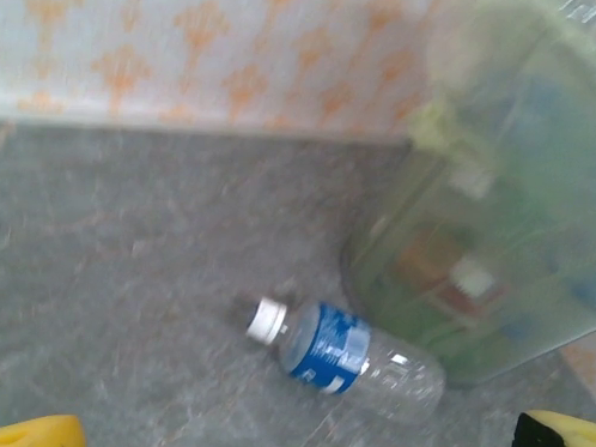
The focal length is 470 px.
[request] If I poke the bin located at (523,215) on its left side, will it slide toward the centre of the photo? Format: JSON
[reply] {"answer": "no"}
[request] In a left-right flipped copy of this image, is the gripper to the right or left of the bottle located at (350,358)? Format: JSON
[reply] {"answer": "right"}
